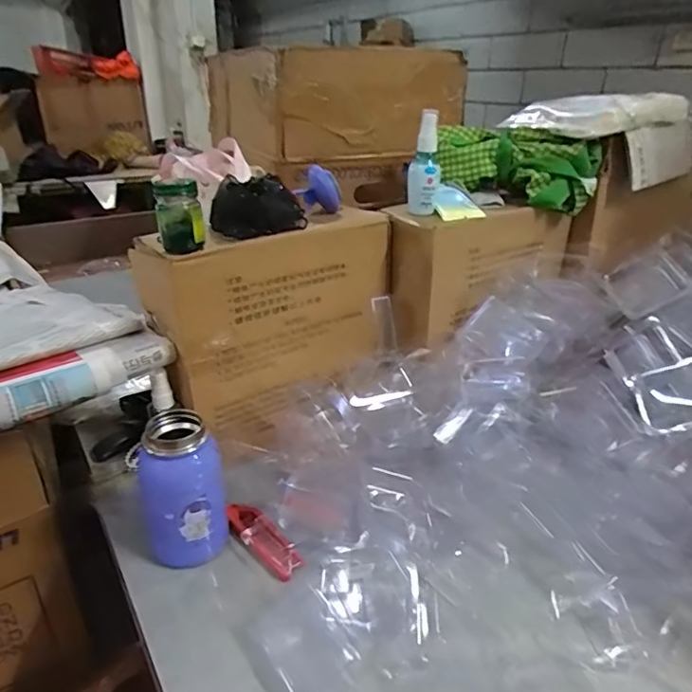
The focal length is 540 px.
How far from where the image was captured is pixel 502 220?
709 mm

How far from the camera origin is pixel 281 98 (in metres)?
0.815

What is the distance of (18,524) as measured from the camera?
60.1 cm

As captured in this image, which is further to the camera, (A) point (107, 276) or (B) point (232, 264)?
(A) point (107, 276)

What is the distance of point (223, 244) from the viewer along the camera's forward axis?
0.570m

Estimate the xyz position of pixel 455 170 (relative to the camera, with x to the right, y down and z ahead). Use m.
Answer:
(0.154, -0.247, 0.764)

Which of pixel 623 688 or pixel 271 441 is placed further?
pixel 271 441

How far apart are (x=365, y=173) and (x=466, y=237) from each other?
274 mm

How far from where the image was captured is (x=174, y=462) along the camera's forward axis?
48.1cm

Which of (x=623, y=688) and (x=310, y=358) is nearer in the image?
(x=623, y=688)

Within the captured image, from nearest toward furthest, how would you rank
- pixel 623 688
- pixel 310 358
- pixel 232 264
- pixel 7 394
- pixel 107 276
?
pixel 623 688 → pixel 7 394 → pixel 232 264 → pixel 310 358 → pixel 107 276

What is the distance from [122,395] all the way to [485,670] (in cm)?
57.3

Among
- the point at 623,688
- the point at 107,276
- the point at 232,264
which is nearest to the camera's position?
the point at 623,688

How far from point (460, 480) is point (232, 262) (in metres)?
0.333

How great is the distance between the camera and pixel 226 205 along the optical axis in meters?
0.596

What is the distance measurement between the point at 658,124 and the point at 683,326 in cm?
27.9

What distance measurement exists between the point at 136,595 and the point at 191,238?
13.69 inches

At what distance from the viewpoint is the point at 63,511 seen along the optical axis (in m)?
1.177

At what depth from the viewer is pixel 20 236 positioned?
4.748ft

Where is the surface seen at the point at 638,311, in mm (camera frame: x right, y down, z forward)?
(359, -42, 667)

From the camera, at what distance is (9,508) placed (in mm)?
595

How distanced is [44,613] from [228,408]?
366 millimetres

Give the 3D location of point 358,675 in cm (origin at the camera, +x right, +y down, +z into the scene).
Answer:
(1.0, 26.1, 43.2)
